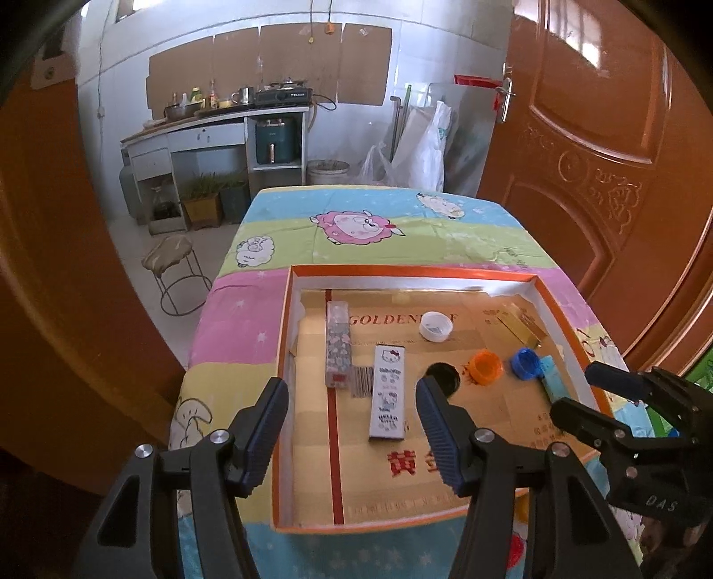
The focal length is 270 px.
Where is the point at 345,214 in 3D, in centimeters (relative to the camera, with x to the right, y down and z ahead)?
(-1.4, -15.6, 41.8)

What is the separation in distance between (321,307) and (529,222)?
31.31 inches

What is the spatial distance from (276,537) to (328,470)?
0.062 m

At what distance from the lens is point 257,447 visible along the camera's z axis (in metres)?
0.075

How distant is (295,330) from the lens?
0.800ft

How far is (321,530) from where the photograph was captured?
11.3cm

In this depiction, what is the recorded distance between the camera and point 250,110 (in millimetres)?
1083

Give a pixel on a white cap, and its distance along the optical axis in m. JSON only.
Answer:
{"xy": [436, 326], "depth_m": 0.243}

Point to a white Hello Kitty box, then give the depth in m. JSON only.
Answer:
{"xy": [389, 392], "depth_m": 0.194}

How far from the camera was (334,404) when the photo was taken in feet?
0.651

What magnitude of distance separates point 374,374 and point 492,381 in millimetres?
103

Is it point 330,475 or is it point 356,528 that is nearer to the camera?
point 356,528

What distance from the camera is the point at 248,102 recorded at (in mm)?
1305

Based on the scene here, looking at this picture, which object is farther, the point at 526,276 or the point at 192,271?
the point at 192,271

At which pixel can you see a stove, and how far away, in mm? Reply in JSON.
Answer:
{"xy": [283, 97], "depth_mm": 1063}

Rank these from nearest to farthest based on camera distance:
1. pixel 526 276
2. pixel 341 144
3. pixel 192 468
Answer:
pixel 192 468 < pixel 526 276 < pixel 341 144

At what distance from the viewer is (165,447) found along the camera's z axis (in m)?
0.157

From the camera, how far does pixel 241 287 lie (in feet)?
0.920

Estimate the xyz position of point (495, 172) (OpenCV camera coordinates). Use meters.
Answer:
(0.530, -0.524, 0.832)

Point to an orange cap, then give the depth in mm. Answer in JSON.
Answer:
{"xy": [487, 366], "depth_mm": 220}

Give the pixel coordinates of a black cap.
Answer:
(444, 377)

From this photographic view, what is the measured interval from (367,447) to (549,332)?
0.243 m

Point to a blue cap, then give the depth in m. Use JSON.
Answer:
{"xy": [526, 363], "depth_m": 0.218}
